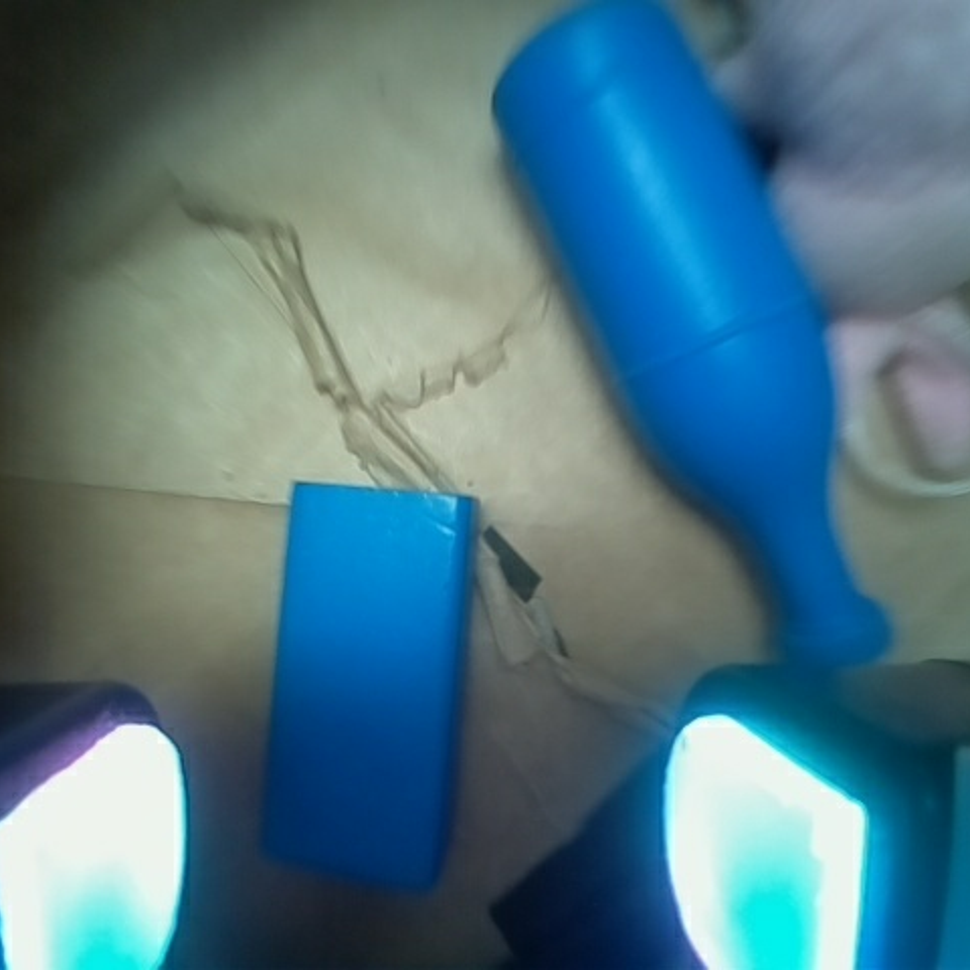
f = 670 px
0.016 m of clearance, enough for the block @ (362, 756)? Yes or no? No.
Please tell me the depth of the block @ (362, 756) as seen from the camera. It's about 4.4 in away.
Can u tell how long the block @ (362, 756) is It comes to about 2.6 in.
